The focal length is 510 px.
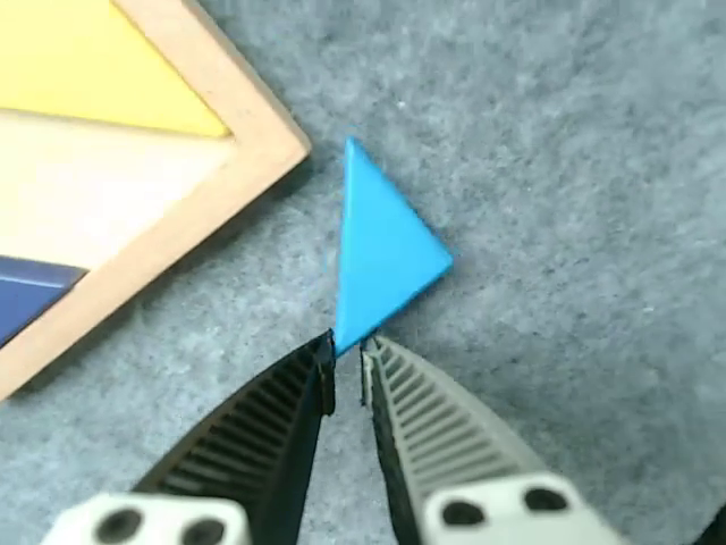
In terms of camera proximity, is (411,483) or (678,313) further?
(678,313)

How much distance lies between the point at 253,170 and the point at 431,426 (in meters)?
0.060

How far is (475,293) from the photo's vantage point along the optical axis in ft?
0.408

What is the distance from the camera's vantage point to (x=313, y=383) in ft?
0.364

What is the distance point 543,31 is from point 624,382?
91mm

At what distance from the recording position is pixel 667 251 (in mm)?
117

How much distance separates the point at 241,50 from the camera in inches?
3.93

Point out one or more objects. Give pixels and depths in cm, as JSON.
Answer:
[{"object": "light blue triangle", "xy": [383, 250], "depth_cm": 10.9}]

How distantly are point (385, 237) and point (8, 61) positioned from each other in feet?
0.256

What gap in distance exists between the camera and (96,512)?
0.072 meters

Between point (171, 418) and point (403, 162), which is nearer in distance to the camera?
point (403, 162)

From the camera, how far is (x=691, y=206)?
112mm

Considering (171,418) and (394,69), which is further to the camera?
(171,418)

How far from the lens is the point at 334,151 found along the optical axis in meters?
0.109

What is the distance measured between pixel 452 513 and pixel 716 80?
95mm

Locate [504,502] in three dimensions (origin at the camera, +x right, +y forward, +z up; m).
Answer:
(0.020, 0.074, -0.033)

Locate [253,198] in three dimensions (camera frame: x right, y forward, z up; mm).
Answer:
(-23, 106, 15)

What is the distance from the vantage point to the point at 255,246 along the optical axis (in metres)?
0.121
